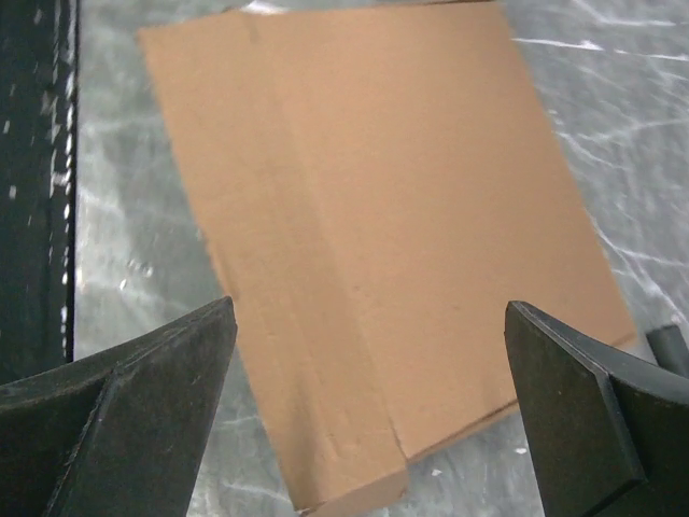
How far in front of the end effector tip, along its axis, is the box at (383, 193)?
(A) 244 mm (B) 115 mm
B
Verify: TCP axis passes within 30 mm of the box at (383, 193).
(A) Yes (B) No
B
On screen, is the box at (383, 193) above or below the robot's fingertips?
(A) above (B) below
A
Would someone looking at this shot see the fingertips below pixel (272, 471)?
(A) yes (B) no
B
